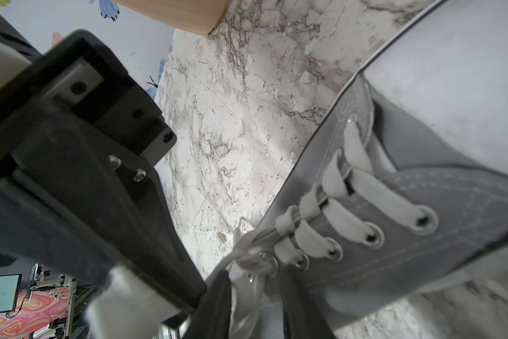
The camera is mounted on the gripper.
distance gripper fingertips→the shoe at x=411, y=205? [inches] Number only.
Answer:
2.7
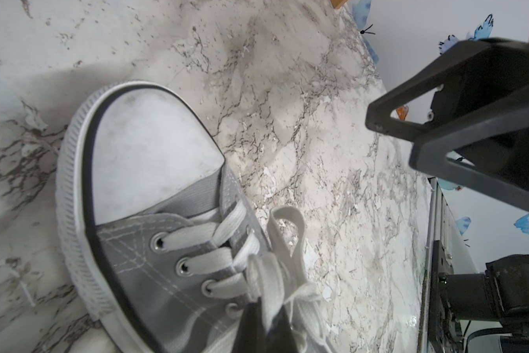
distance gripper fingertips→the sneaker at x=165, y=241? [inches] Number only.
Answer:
2.0
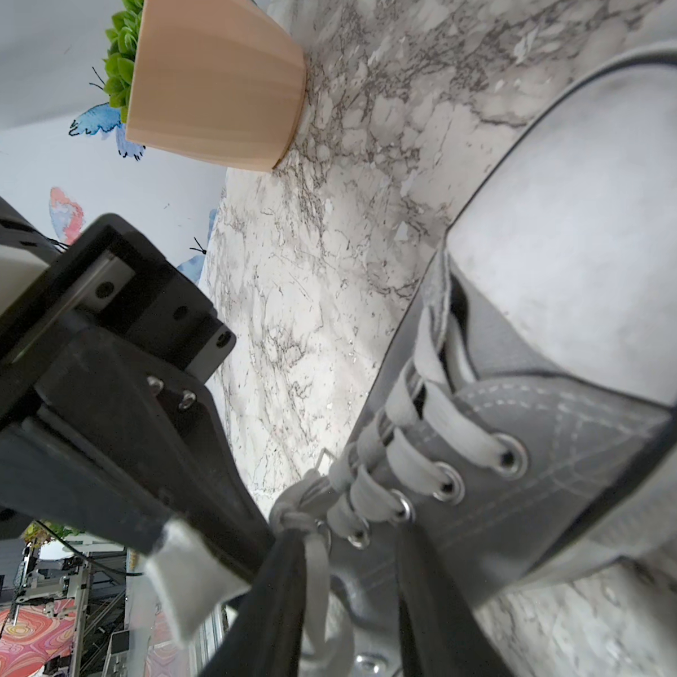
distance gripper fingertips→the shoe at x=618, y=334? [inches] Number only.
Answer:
3.0
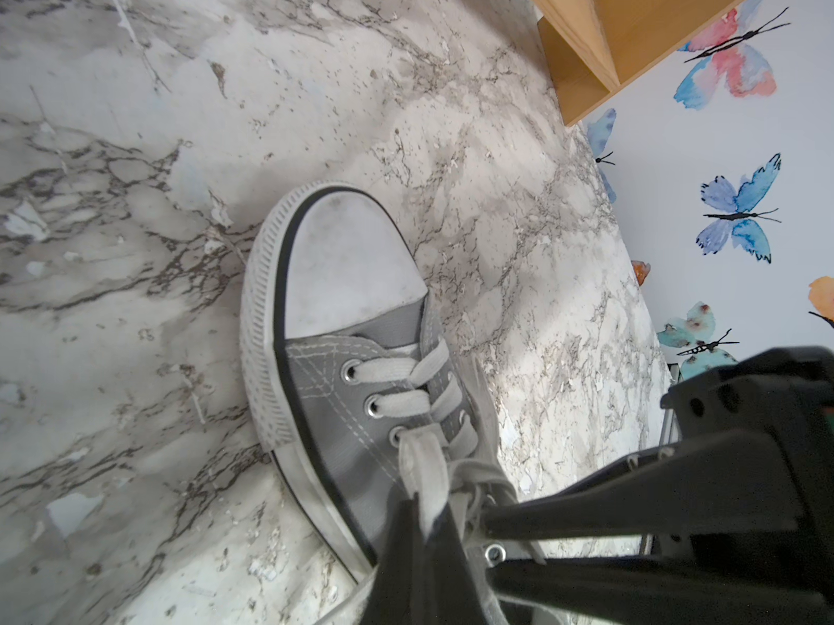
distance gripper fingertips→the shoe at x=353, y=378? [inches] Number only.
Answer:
2.0
